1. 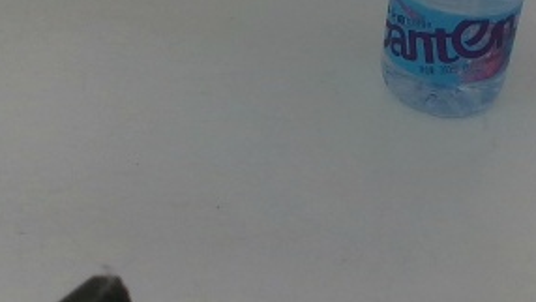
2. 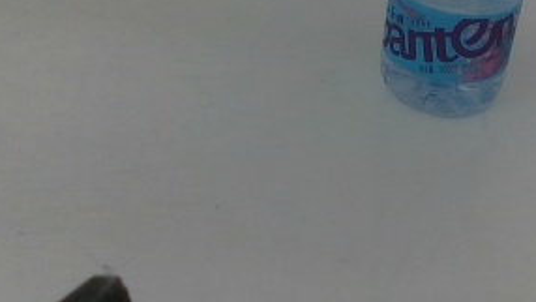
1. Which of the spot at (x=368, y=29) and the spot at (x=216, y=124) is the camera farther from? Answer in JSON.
{"value": "spot at (x=368, y=29)"}
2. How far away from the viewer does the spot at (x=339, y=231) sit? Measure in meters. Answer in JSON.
{"value_m": 0.351}
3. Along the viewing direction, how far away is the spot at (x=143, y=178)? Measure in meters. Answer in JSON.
{"value_m": 0.371}
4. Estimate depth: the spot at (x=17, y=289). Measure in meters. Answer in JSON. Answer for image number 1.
{"value_m": 0.317}
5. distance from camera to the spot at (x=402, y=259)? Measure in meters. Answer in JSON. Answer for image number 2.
{"value_m": 0.340}
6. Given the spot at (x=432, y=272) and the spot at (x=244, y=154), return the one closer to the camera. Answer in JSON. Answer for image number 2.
{"value": "spot at (x=432, y=272)"}
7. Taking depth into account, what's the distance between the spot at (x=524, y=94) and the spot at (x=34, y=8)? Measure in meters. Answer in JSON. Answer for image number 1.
{"value_m": 0.275}
